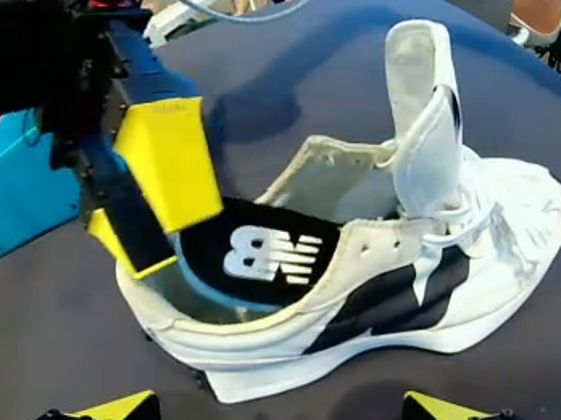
The depth of pixel [492, 139] is 29 cm.
Pixel [126, 87] sits 10 cm from the camera.
Relative to the camera, pixel [162, 404] is deeper than pixel [474, 362] by 4 cm.
Along the camera's viewing axis, pixel [16, 404] is 24 cm out.
